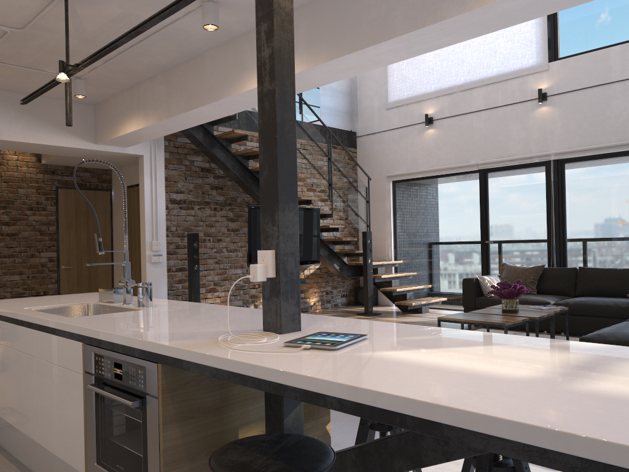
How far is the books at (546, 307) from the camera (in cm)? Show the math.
Edge pixels: (529, 308), (566, 307)
True size ≈ 35.4 cm
Size in the image = √((566 - 529)² + (308 - 307)²) = 37 px
Focal length ≈ 540 px
Distance from the camera = focal length × true size / size in the image = 540 × 35.4 / 37 = 516.6 cm
